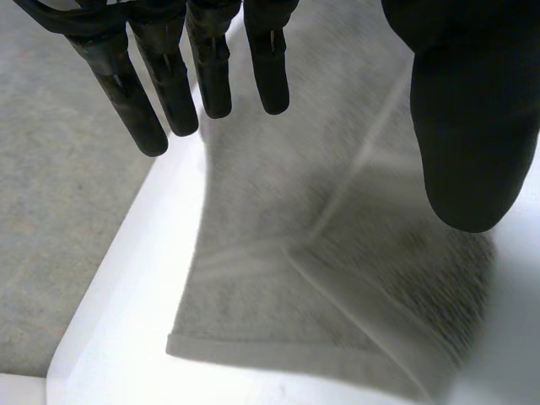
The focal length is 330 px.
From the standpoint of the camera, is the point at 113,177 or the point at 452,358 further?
the point at 113,177

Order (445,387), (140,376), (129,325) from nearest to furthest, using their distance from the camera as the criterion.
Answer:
(445,387) < (140,376) < (129,325)

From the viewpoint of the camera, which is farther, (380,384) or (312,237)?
(312,237)

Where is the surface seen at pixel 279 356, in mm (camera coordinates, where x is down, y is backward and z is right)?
(103, -226, 6)

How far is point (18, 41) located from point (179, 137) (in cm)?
29.8

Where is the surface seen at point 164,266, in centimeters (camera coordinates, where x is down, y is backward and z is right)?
(7.7, -41.9, -13.4)

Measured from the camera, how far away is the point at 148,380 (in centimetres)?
32.5

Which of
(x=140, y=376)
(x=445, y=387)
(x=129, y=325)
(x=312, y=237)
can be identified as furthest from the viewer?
(x=129, y=325)

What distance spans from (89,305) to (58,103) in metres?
0.373

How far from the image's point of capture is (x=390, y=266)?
0.204m

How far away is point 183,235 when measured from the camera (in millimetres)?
417

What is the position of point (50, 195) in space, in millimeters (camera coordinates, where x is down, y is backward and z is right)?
(-19, -605, -407)

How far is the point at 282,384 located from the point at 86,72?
64.2cm

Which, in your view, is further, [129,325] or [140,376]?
[129,325]

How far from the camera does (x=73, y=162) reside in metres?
0.620

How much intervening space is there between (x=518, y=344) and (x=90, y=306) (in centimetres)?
63.9

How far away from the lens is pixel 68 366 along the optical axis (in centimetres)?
53.9

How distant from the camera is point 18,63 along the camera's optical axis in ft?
1.820

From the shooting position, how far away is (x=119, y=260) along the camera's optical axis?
58.6cm

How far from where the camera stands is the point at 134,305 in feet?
1.438

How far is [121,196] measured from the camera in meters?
0.676

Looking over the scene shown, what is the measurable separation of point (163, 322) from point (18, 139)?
45.5 cm

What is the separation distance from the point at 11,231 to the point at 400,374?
66.9 cm
